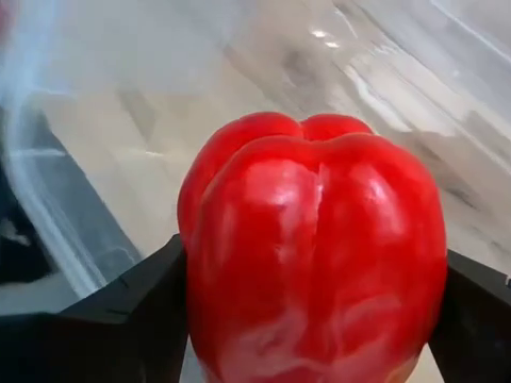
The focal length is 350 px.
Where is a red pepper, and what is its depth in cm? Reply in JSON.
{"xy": [312, 221], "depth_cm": 7.3}
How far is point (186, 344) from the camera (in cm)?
8.3
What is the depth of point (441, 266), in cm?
8.0
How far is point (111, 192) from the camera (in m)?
0.373
